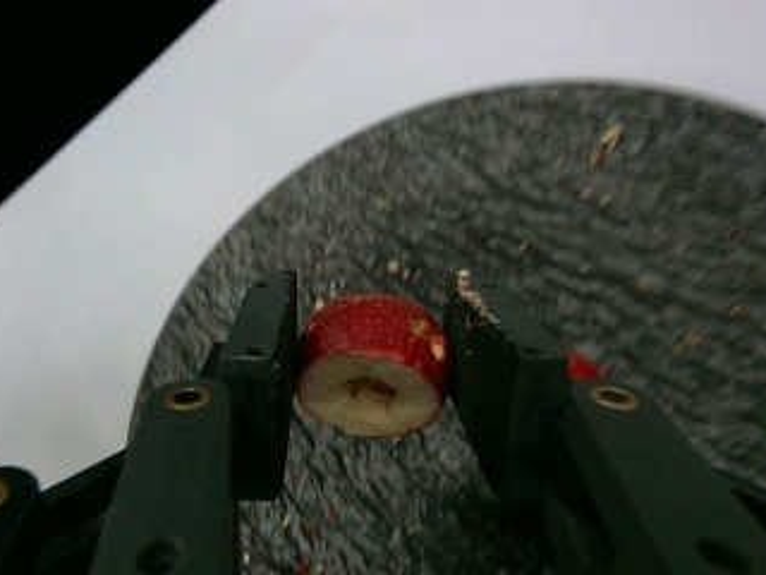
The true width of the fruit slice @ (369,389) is 2.7 cm.
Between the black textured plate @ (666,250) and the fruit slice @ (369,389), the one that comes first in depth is the fruit slice.
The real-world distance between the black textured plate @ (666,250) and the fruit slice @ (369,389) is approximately 9.2 cm.
